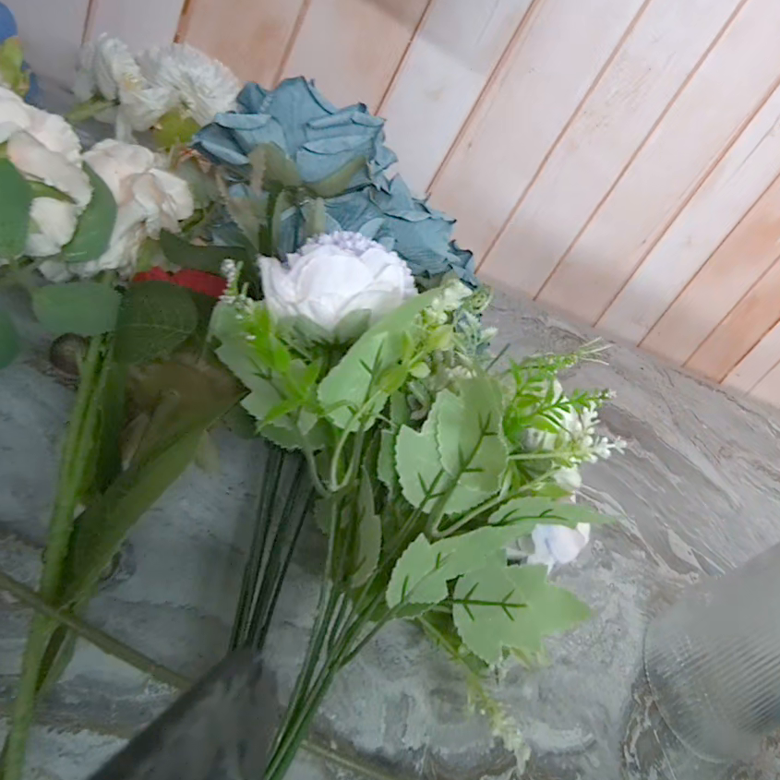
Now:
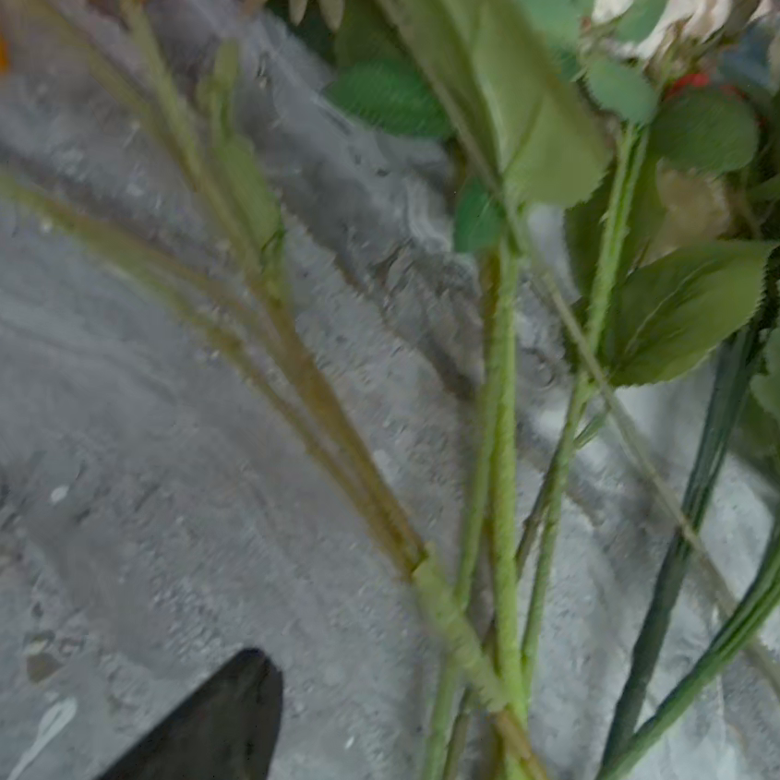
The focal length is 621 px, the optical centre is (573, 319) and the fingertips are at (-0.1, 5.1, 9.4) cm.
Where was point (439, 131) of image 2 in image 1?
out of view
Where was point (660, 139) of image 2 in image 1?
[118, 344]
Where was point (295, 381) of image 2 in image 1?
out of view
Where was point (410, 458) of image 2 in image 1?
out of view
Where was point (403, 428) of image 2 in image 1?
out of view
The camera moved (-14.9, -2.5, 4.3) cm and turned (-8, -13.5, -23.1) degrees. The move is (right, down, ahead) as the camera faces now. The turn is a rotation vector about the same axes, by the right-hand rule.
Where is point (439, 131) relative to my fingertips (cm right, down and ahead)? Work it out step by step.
Same point in image 1: out of view, so can't triangulate
Depth by eye ≈ 19.7 cm
Right of the camera ≈ -4.2 cm
Down from the camera ≈ -5.6 cm
Offset = (right, down, depth) - fingertips = (-4.2, -5.6, 19.7) - (-0.1, 5.1, 9.4) = (-4.1, -10.7, 10.3) cm
Between the fingers? no
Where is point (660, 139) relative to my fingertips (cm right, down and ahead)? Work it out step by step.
Same point in image 1: (118, 344)
Lens distortion: small
Without the rotation = (118, 344) rotated by (8, 13.5, 23.1) degrees = (342, 126)
Disparity in x = 342 - 660 = -318 px
Pixels from centre = 342 - 573 = -231 px
Depth = (focal length · move right - pixels from centre · move ahead) / disparity = (621 · (-14.9) - (-231) · 4.3) / (-318) = (-9252.9 - (-993.3)) / (-318) = -8259.6 / (-318) = 26.0 cm
Right of the camera ≈ 3.7 cm
Down from the camera ≈ -7.1 cm
Offset = (right, down, depth) - fingertips = (3.7, -7.1, 26.0) - (-0.1, 5.1, 9.4) = (3.8, -12.2, 16.6) cm
Between the fingers? no
